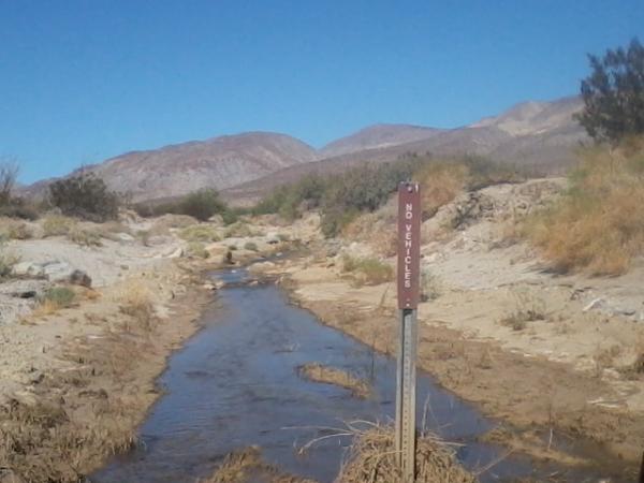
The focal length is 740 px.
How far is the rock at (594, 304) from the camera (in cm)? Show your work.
Edges: (582, 311), (602, 297)
True size ≈ 40.0 cm
Size in pixels = sqrt((602 - 582)^2 + (311 - 297)^2) = 24 px
Distance = focal length * true size / size in pixels = 740 * 40.0 / 24 = 1233.3 cm
